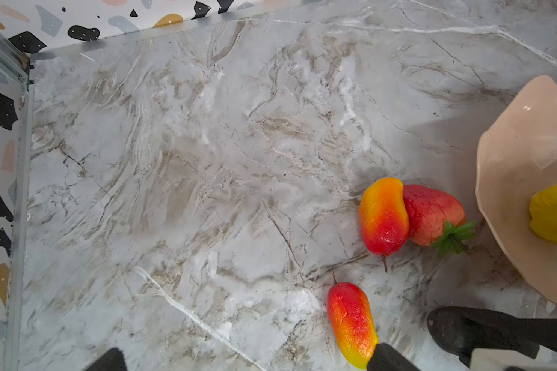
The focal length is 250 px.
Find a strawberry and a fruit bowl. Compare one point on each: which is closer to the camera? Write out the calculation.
Strawberry: pixel (435, 212), depth ~ 25.5 cm
Fruit bowl: pixel (545, 143), depth ~ 28.7 cm
Depths: 25.5 < 28.7
Answer: strawberry
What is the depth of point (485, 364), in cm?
15.5
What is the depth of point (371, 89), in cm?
34.4
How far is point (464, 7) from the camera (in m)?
0.365
